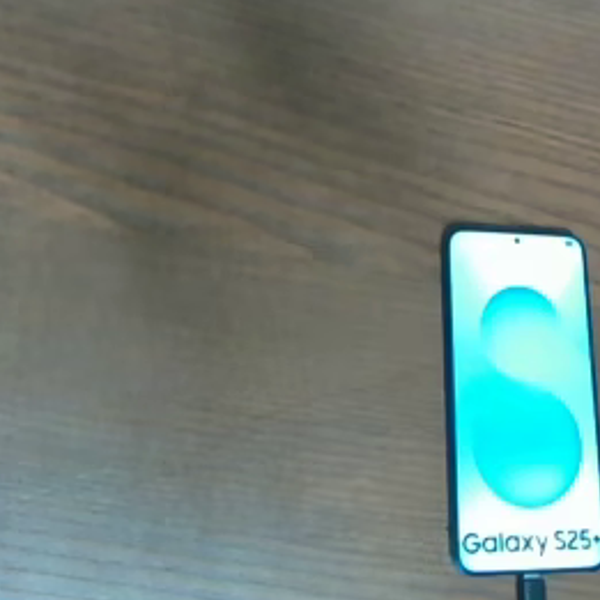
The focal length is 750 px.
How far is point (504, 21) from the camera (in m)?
0.416
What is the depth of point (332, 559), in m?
0.321
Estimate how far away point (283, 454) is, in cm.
32.8
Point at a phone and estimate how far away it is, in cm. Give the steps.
Position in the image: (525, 458)
Opposite edges: (518, 229), (529, 571)
Span in the image = √((529 - 518)² + (571 - 229)²) = 342 px
True span ≈ 15.8 cm
Depth = focal length · true span / span in the image = 750 · 15.8 / 342 = 34.6 cm
